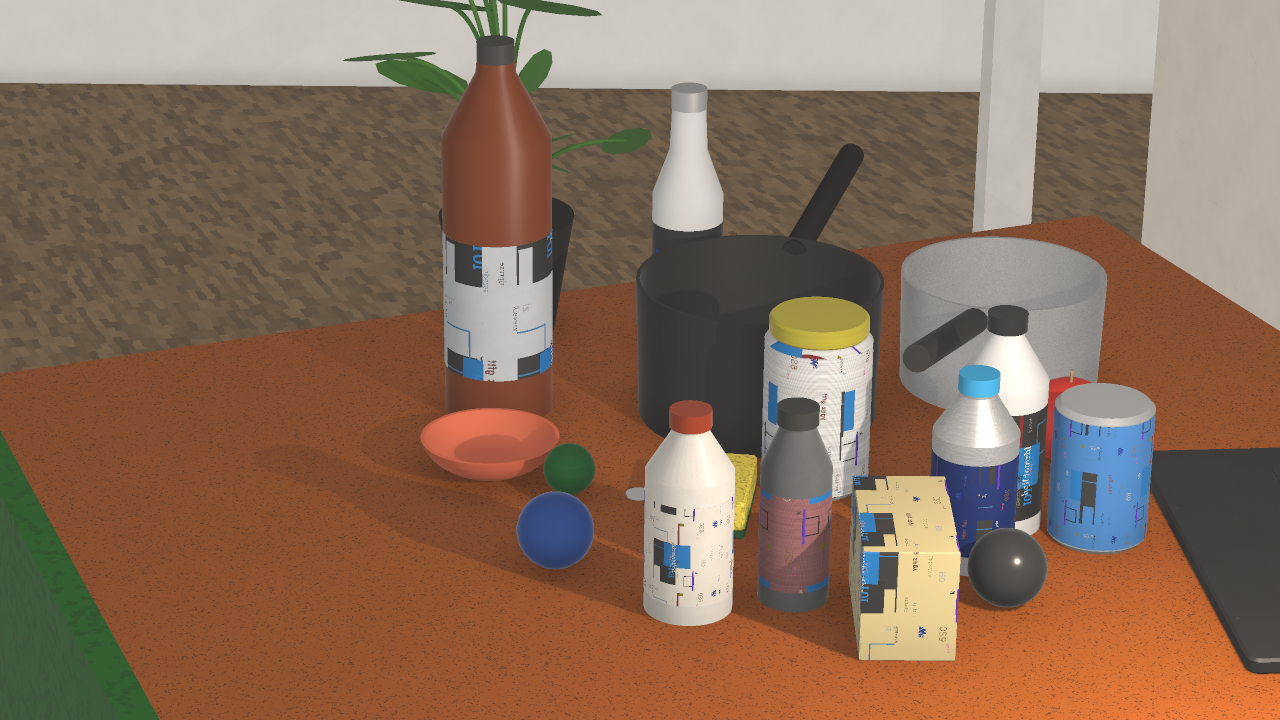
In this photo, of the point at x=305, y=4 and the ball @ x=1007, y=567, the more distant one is the point at x=305, y=4.
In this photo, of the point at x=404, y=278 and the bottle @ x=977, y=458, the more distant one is the point at x=404, y=278.
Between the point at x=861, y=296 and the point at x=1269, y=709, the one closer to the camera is the point at x=1269, y=709.
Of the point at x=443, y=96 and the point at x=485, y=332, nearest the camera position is the point at x=485, y=332.
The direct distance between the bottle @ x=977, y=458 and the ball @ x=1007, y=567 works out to 0.3 feet.
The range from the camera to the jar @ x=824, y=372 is 7.6 feet.
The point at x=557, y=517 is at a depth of 7.3 feet.
